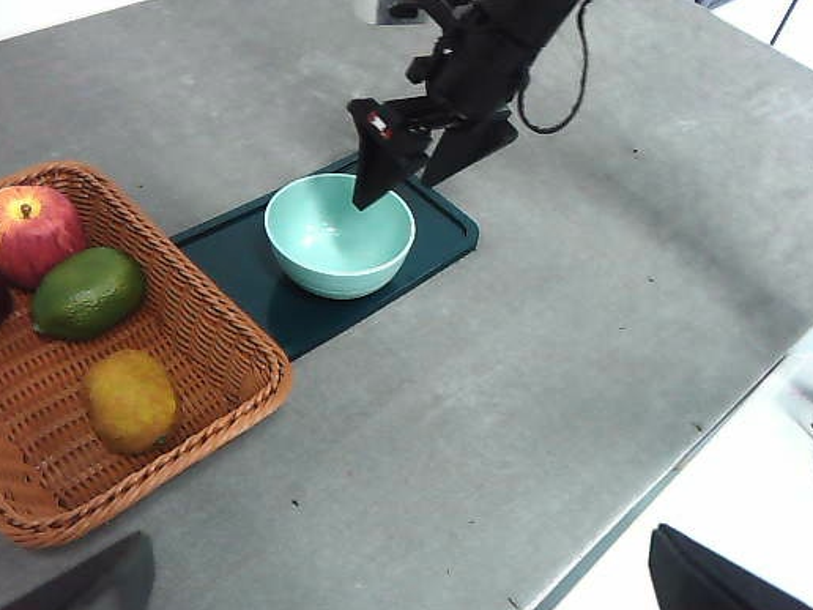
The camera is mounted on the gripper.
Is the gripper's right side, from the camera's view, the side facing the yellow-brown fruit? no
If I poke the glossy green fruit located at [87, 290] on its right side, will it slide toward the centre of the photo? no
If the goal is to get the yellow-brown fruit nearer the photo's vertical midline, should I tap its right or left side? left
